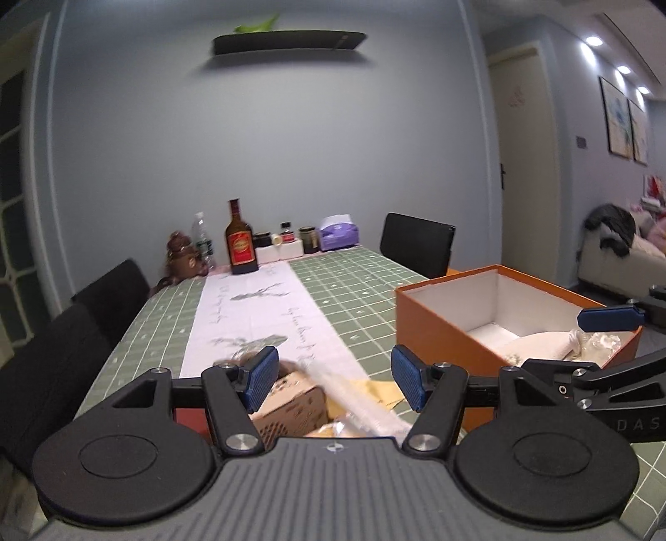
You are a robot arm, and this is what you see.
The picture puts the point at [596, 204] at a depth of 1.927 metres.
The picture puts the point at [321, 149] at a depth of 1.164 metres.
The picture puts the point at [562, 384] at a depth of 0.119 metres.
The picture puts the point at [414, 155] at a depth of 1.290 metres.
The picture puts the point at [173, 170] at a depth of 1.008 metres.
The picture puts the point at [354, 132] at a depth of 1.185 metres.
The point at [330, 140] lies at roughly 1.164 metres from the camera.
A string stretched from the point at [354, 132] to the point at [562, 384] would measure 1.251 metres.
